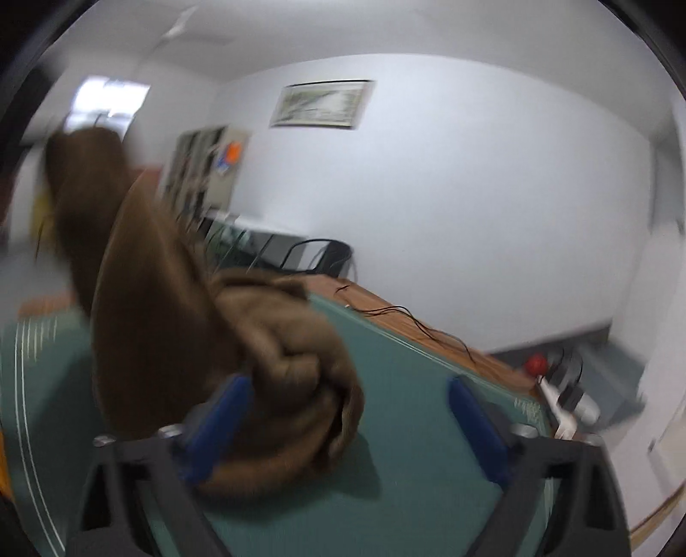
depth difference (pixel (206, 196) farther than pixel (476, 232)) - 1.0 metres
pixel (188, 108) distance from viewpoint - 2.9 metres
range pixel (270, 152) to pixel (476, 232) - 2.5 metres
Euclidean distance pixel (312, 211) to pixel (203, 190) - 1.7 metres
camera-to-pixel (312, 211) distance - 2.6 metres
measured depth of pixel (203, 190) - 2.9 metres
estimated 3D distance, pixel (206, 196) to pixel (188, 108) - 2.0 metres
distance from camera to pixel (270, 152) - 2.7 metres
